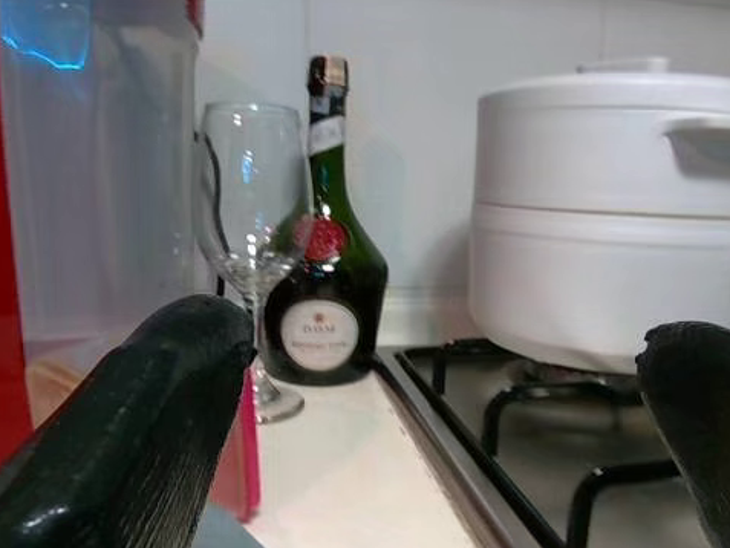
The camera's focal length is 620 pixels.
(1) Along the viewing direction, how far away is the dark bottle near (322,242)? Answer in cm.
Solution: 46.3
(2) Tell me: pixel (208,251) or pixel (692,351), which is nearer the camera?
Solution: pixel (692,351)
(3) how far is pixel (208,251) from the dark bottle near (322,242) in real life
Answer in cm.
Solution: 8.9
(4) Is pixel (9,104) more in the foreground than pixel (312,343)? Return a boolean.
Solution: True
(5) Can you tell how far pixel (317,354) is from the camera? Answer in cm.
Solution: 46.9
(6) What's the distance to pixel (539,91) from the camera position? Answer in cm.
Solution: 35.8
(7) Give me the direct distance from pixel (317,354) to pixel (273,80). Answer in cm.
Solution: 25.0
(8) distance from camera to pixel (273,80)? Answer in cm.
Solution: 54.9
